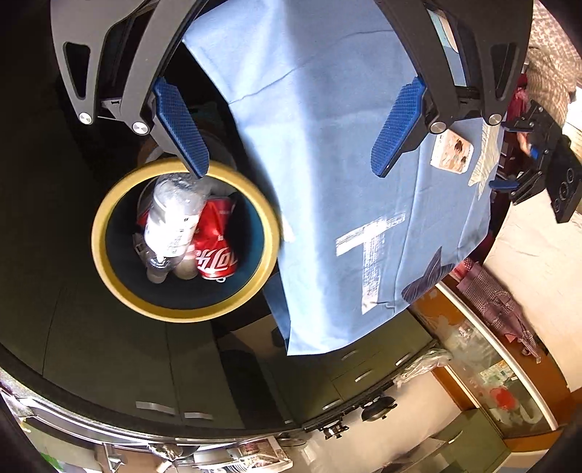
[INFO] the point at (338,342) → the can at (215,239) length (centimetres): 30.7
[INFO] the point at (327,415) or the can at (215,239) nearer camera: can at (215,239)
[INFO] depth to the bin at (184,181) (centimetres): 20.7
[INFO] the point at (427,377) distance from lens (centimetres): 157.8
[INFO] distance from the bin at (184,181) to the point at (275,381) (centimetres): 183.8
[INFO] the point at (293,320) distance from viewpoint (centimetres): 41.6
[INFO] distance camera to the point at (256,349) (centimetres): 169.7
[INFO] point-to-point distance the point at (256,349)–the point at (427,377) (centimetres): 170.5
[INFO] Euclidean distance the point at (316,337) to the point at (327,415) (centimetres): 145.5
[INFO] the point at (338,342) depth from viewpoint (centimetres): 40.1
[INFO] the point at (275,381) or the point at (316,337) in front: point at (316,337)
